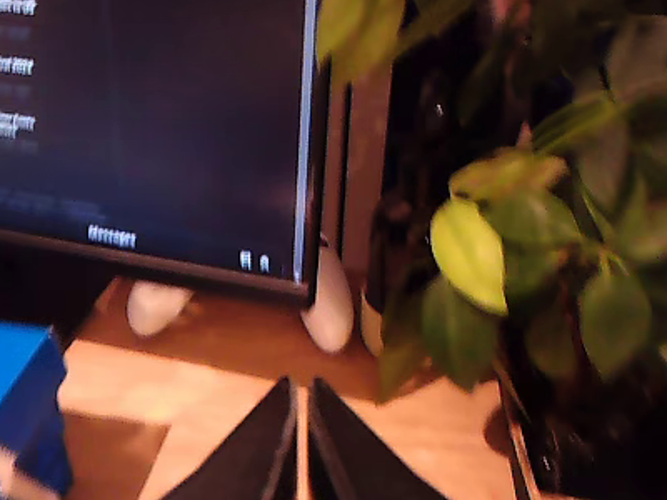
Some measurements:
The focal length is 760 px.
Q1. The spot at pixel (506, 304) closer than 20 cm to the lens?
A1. no

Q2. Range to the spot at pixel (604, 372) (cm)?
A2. 31.3 cm.

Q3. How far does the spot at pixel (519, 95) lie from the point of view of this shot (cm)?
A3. Its depth is about 42.4 cm.

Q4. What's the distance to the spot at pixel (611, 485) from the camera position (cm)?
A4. It's roughly 43.8 cm from the lens.

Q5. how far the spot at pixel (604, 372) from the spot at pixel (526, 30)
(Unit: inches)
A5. approx 7.5 in

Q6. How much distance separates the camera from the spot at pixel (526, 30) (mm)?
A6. That's 409 mm.

